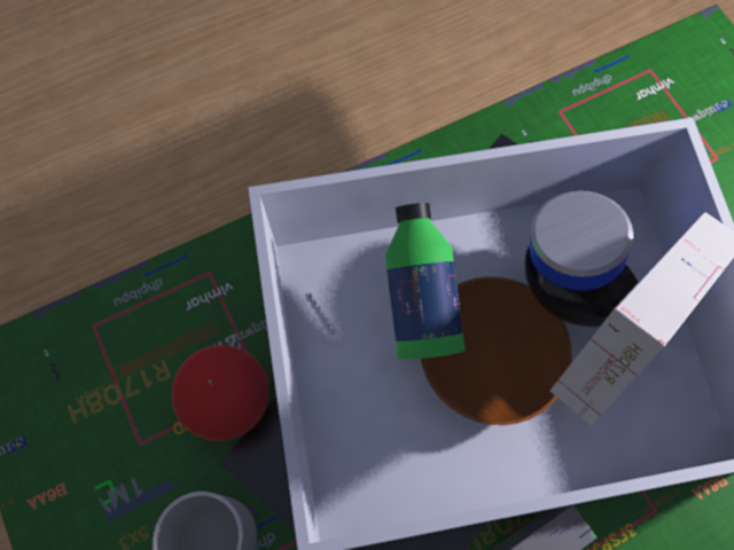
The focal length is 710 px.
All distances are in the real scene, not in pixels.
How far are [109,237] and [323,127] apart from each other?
48.3cm

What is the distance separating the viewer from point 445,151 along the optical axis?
76.0 cm

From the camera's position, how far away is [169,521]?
58.3 centimetres

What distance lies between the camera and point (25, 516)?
636mm

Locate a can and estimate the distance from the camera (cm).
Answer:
(580, 240), 60.0 cm

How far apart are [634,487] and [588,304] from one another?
0.185 metres

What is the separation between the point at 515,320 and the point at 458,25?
1080 millimetres

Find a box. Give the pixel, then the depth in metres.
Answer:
(647, 319), 0.460 metres

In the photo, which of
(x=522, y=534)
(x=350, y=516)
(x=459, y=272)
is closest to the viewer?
(x=522, y=534)

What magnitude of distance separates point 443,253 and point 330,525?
259mm

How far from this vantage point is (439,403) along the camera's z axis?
66.5 centimetres

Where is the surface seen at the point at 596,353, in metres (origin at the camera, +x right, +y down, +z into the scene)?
(0.157, 0.054, 0.484)

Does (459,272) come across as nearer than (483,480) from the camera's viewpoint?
No

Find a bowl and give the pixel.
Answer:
(501,354)

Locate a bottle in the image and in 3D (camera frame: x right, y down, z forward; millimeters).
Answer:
[422,287], at (46, 10, 585)

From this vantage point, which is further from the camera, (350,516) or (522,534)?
(350,516)

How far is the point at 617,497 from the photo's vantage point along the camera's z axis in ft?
2.097

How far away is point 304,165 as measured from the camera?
4.799 feet

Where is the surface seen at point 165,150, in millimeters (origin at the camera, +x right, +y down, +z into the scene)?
(-413, -256, 1475)

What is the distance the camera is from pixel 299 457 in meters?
0.561

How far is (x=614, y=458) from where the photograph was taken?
64.8 centimetres
